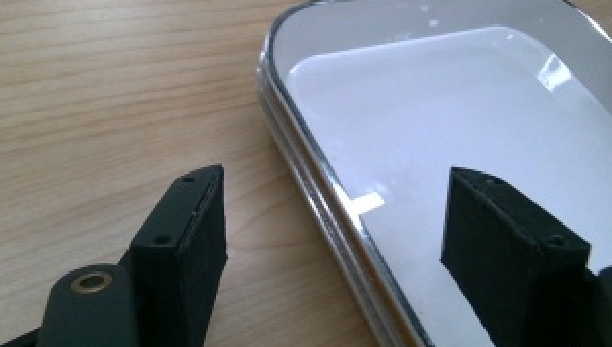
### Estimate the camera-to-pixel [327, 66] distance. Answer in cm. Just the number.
16.9

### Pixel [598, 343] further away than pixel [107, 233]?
no

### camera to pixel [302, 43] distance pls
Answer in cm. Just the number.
15.8

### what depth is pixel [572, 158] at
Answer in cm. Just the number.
17.9

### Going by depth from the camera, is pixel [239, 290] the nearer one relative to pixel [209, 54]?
yes

